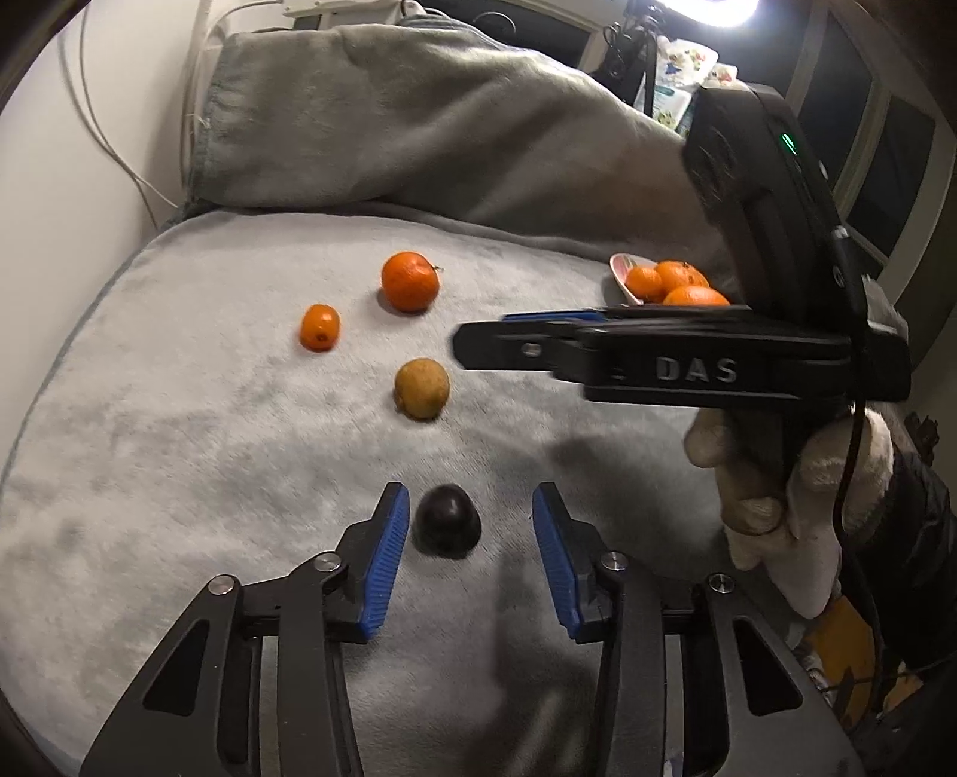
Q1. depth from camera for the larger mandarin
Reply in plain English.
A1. The larger mandarin sits about 0.220 m away.

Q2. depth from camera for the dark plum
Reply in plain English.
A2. The dark plum sits about 0.127 m away.

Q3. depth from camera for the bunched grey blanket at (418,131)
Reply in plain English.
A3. The bunched grey blanket sits about 0.266 m away.

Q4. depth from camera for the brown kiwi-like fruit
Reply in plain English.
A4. The brown kiwi-like fruit sits about 0.174 m away.

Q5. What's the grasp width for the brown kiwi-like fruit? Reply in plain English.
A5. 0.028 m

